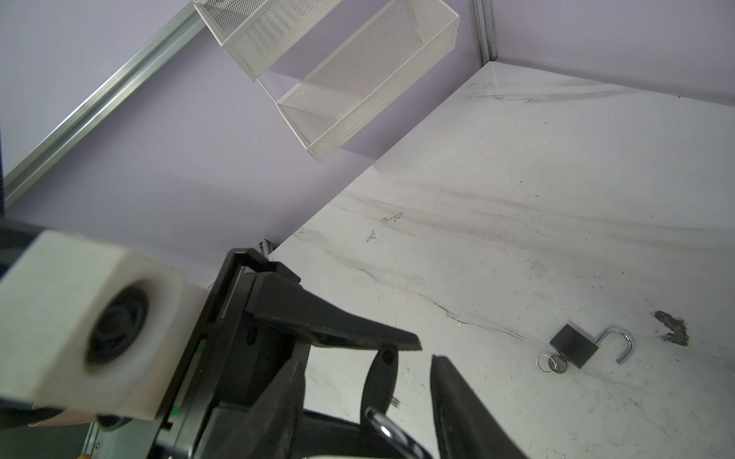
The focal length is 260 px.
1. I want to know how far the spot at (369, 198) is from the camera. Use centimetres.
58 cm
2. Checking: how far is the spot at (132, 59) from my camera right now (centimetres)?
38 cm
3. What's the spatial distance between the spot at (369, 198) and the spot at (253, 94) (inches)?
12 in
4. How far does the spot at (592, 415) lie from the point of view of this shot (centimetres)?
26 cm
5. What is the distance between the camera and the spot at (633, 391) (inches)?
10 in
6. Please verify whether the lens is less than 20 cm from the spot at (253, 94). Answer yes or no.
no
